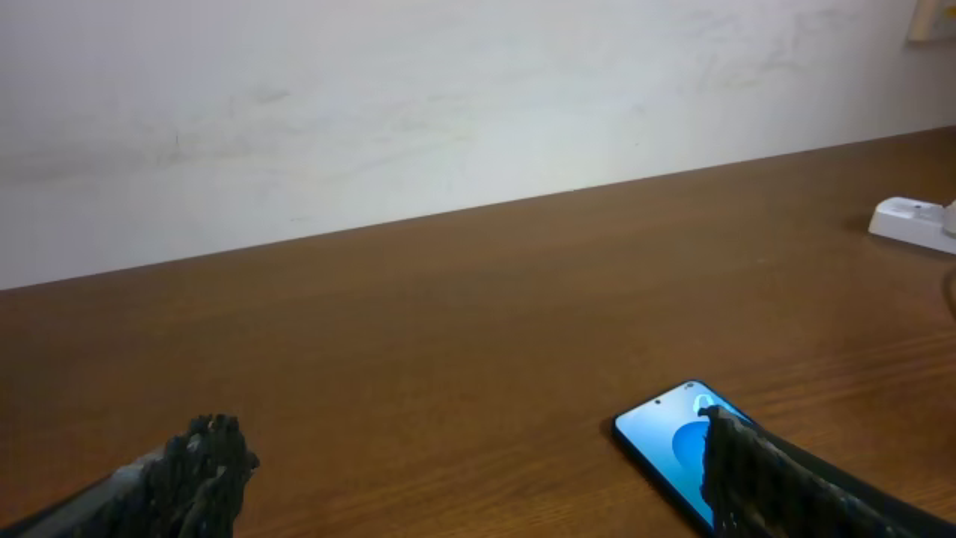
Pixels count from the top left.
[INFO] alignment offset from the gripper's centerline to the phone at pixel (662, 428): right 4.5 inches and down 5.8 inches
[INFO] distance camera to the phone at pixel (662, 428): 11.7 inches
